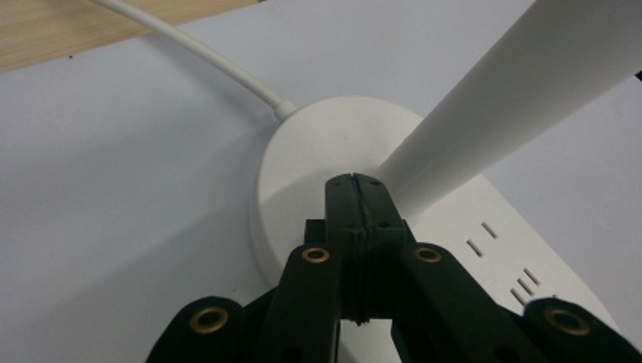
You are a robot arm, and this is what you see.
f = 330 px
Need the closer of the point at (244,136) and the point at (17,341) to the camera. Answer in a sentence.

Checking the point at (244,136) against the point at (17,341), the one with less depth is the point at (17,341).

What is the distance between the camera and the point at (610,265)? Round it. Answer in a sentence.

The picture puts the point at (610,265) at a depth of 0.19 meters.

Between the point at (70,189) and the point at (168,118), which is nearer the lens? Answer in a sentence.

Of the point at (70,189) and the point at (168,118), the one nearer the lens is the point at (70,189).

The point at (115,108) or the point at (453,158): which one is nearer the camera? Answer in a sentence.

Of the point at (115,108) and the point at (453,158), the shallower in depth is the point at (453,158).

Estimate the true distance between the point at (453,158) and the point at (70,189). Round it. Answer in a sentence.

The distance from the point at (453,158) to the point at (70,189) is 0.13 meters.

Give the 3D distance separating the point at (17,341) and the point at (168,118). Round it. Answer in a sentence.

As the crow flies, the point at (17,341) to the point at (168,118) is 0.09 meters.

